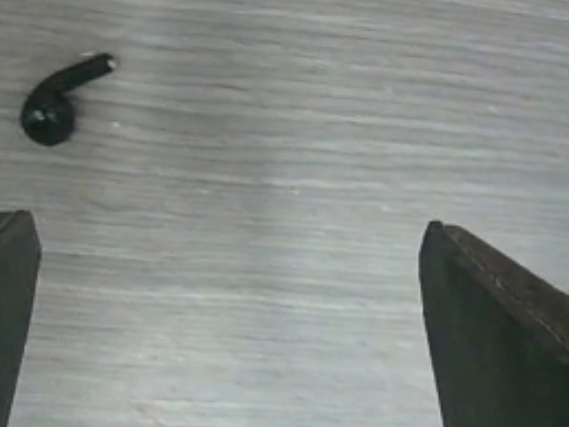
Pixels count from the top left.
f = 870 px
- the surface at (220,355) camera range (m): 0.267
- the surface at (118,116) camera range (m): 0.252
- the surface at (392,71) camera range (m): 0.269
- the surface at (508,21) camera range (m): 0.275
- the surface at (244,23) camera range (m): 0.257
- the surface at (554,255) camera range (m): 0.288
